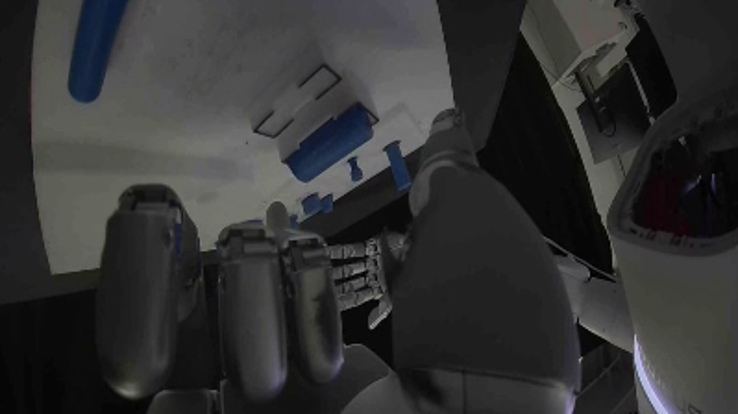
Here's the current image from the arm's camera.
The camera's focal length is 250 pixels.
Prompt: The blue block at pixel [352, 130], length end to end? Tell me briefly.
Response: Approximately 60 mm.

